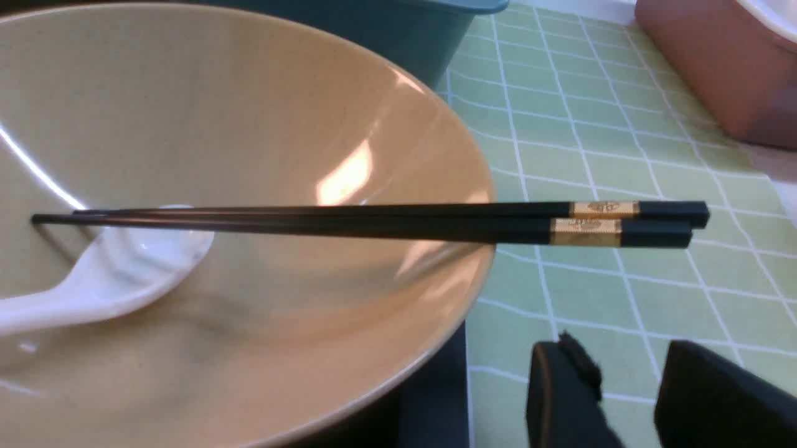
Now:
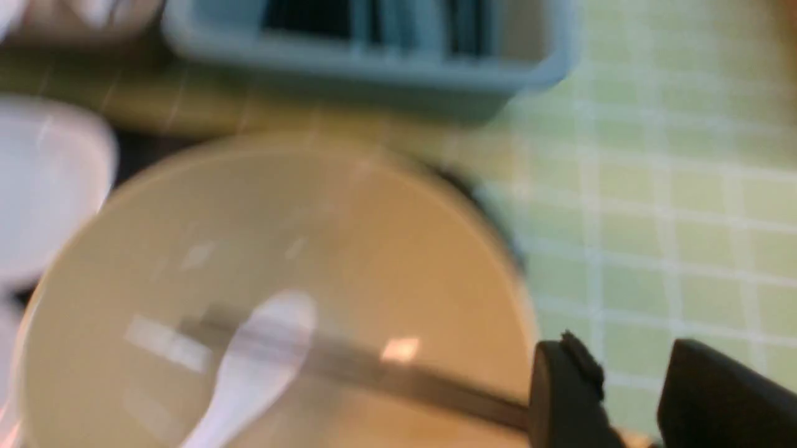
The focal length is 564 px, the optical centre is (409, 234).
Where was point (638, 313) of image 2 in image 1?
[580, 252]
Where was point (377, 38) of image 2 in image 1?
hidden
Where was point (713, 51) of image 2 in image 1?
[603, 84]
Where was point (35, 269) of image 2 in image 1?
out of view
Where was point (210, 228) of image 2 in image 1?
[99, 90]
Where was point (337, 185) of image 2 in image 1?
[259, 51]
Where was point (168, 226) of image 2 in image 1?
[48, 74]
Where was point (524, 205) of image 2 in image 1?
hidden
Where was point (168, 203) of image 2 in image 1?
[55, 45]
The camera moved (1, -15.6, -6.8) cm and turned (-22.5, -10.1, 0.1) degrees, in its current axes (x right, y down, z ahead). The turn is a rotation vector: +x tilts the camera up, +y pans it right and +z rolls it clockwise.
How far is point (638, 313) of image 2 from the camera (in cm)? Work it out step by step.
Match in image 1: (580, 252)
Lens distortion: small
Without the rotation = (580, 252) rotated by (22.5, 10.1, -0.1) degrees = (714, 12)
Shift in y = 12 − 313 = -301 px
Pixels from centre = 12 − 234 = -222 px
Depth = (focal length × move down − pixels from centre × move ahead) / shift = (564 × (-15.6) − (-222) × (-6.8)) / (-301) = (-8798.4 − 1509.6) / (-301) = -10308 / (-301) = 34.2 cm
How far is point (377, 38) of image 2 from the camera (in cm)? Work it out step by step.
Match in image 1: hidden, so can't triangulate
Depth ≈ 40.8 cm
